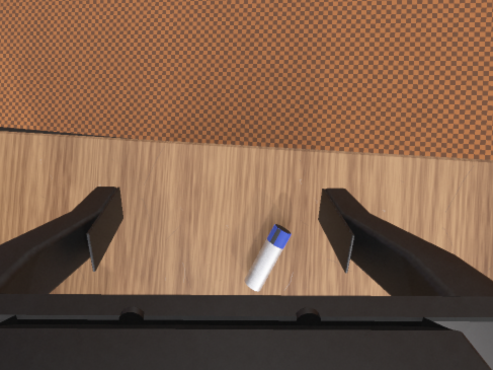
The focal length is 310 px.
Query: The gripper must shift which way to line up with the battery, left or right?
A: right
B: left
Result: A
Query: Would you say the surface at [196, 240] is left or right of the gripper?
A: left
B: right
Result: A
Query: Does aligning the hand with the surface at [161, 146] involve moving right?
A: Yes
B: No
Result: B
